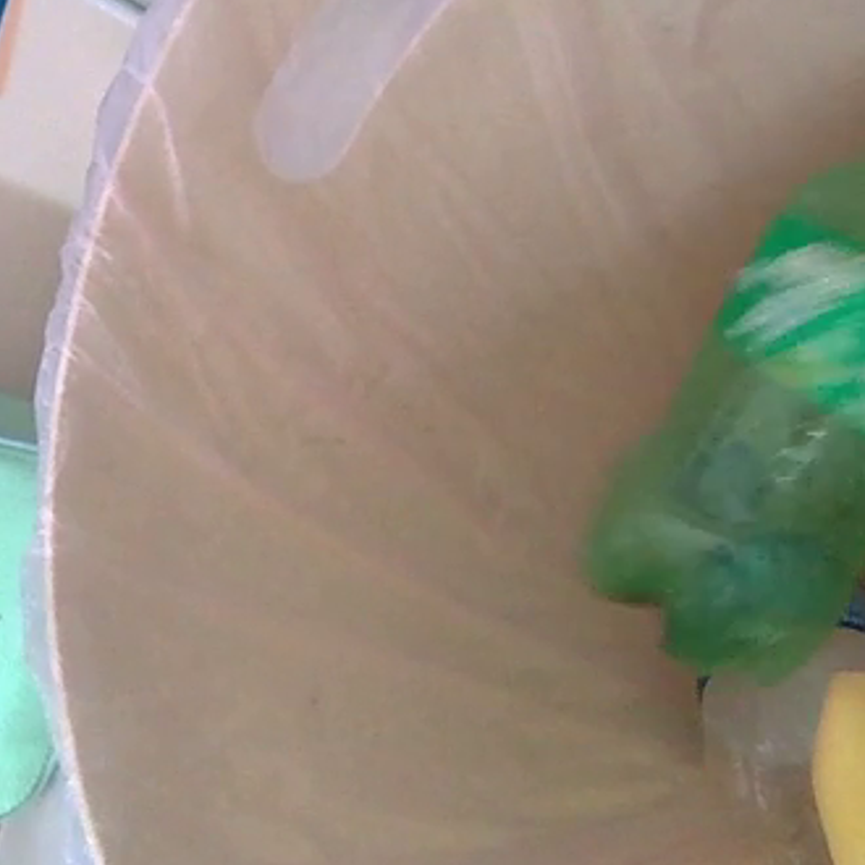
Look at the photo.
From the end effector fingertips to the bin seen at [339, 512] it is 17.1 centimetres.
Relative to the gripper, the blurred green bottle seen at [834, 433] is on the right.
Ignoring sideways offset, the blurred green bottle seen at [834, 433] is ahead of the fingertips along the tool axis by 12.3 centimetres.
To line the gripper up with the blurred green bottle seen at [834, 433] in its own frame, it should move 9.5 centimetres to the right and 4.4 centimetres down.
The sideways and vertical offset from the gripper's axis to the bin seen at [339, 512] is 1.4 centimetres to the left and 8.3 centimetres down.
